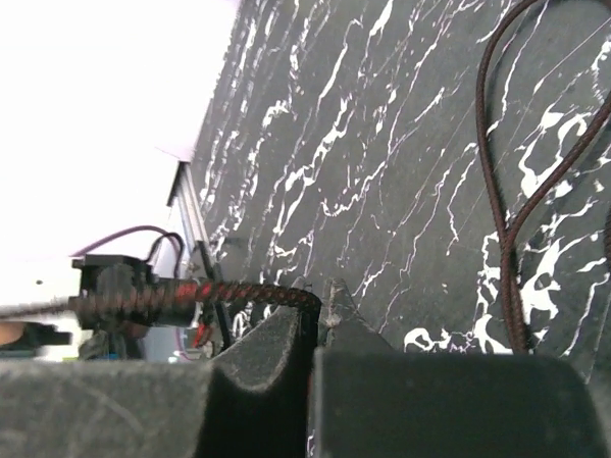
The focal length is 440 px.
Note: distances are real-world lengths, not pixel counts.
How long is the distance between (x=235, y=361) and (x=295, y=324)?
0.072 feet

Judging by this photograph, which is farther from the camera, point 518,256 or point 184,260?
point 184,260

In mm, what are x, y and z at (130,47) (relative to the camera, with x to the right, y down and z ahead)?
(-252, -262, 661)

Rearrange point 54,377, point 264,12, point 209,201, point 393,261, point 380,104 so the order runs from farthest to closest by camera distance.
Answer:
point 209,201 > point 264,12 > point 380,104 > point 393,261 > point 54,377

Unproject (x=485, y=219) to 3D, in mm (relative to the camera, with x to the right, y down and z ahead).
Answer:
(92, -5, 218)

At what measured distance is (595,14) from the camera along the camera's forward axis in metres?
0.181

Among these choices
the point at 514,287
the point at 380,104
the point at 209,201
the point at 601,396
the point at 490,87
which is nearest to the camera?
the point at 601,396

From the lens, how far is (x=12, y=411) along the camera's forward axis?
0.108 feet

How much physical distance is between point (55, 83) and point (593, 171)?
2.319ft

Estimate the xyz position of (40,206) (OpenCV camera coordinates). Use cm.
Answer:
(-43.7, -3.7, 76.6)

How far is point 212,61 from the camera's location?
703mm

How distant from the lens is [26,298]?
0.468 meters

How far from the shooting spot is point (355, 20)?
356 mm

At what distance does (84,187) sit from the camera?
768mm

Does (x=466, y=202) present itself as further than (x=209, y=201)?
No

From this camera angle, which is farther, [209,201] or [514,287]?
[209,201]

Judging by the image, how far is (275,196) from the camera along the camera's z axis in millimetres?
444

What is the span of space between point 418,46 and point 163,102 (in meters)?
0.536

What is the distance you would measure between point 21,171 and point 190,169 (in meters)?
0.251

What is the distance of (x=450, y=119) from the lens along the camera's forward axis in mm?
249

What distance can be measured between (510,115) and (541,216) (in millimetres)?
56

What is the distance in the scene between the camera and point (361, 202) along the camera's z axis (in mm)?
314

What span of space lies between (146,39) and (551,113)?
62.0cm
